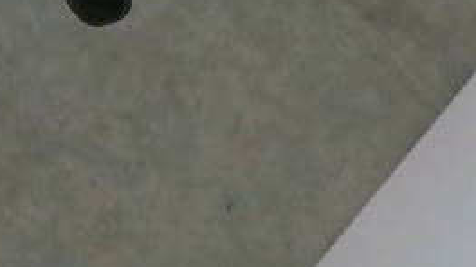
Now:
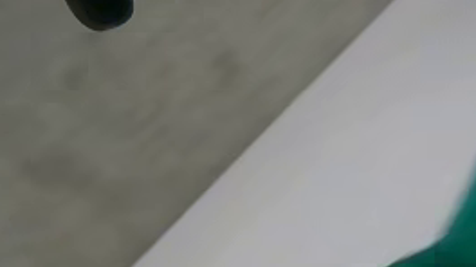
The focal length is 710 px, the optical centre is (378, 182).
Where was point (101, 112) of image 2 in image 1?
out of view
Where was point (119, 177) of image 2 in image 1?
[440, 18]
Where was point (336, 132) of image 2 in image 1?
out of view
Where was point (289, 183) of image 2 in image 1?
out of view
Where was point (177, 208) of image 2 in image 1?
out of view
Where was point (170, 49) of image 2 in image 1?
out of view
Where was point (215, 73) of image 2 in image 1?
out of view
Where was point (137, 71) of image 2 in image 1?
out of view
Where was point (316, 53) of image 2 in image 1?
out of view
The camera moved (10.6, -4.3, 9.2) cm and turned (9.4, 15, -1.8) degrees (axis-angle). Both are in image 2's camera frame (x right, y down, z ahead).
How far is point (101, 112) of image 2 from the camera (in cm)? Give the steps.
Match in image 1: out of view, so can't triangulate
Depth by eye ~ 61.5 cm
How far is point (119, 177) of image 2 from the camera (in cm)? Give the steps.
Match in image 1: (440, 18)
Lens distortion: small
With the camera's turn undone = (440, 18) rotated by (-9.4, -15, 1.8) degrees = (256, 136)
Parallax in x = 256 - 119 = 137 px
Pixels from centre = 256 - 378 = -122 px
Depth = (focal length * move right - pixels from centre * move ahead) / parallax = (710 * 10.6 - (-122) * 9.2) / 137 = (7526 - (-1122.4)) / 137 = 8648.4 / 137 = 63.1 cm
